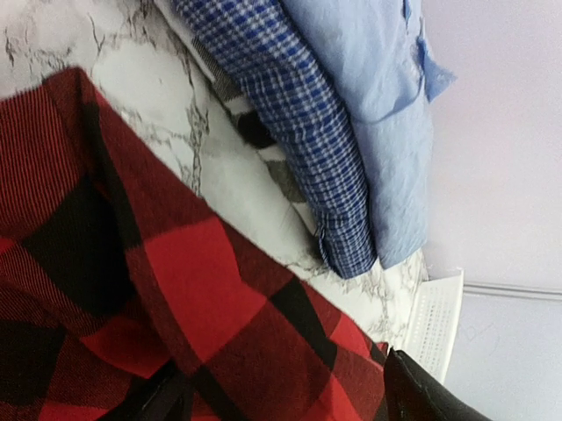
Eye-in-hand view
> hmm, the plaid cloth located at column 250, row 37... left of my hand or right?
For the plaid cloth located at column 250, row 37, it's left.
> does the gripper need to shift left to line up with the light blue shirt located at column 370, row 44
No.
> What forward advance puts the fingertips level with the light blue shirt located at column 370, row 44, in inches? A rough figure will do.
Close to 3 inches.
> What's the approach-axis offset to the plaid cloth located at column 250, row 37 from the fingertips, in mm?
That'd be 58 millimetres.
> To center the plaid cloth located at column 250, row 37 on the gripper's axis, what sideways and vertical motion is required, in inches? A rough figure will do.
Move the gripper 1 inch left and 4 inches up.
